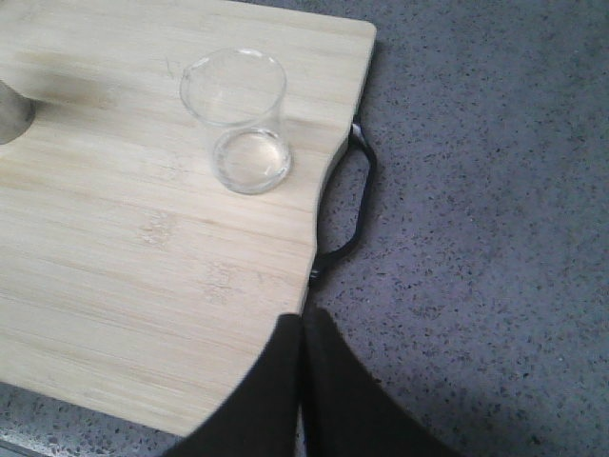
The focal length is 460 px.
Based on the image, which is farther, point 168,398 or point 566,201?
point 566,201

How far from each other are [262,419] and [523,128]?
28.5cm

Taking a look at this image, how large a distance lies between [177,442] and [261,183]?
13.2 centimetres

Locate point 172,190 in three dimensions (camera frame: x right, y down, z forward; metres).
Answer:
(-0.075, -0.015, 0.257)

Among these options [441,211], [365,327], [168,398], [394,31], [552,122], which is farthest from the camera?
[394,31]

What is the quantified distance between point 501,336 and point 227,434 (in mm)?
202

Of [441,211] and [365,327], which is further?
[441,211]

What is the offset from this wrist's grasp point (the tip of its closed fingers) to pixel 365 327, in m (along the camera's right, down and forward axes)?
(0.029, 0.023, 0.120)

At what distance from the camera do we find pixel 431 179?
0.921 feet

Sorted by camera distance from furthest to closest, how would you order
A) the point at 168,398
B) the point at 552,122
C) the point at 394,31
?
the point at 394,31, the point at 552,122, the point at 168,398

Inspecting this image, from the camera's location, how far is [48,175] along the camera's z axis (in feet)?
0.868

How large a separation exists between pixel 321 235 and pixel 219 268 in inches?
2.41

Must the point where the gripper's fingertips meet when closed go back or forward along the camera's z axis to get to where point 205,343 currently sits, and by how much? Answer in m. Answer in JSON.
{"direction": "forward", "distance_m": 0.102}

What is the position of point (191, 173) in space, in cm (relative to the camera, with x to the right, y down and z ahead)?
(-6.6, -2.5, 26.3)

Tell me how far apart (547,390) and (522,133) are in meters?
0.156

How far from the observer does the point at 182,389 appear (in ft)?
0.690

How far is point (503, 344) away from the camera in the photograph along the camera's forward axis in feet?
0.763

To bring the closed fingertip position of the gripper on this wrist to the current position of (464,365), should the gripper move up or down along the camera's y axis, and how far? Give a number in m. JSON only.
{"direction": "down", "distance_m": 0.039}

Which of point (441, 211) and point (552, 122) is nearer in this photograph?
point (441, 211)

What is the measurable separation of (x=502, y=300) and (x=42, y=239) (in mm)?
242

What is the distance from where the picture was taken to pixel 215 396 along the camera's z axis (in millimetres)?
208

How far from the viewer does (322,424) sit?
0.232 feet

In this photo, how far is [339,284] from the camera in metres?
0.249

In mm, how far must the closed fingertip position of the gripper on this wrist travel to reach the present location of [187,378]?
117

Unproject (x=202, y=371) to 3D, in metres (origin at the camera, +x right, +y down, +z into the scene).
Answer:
(-0.048, 0.070, 0.213)

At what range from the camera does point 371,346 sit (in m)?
0.233

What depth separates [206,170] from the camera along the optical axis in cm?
26.4
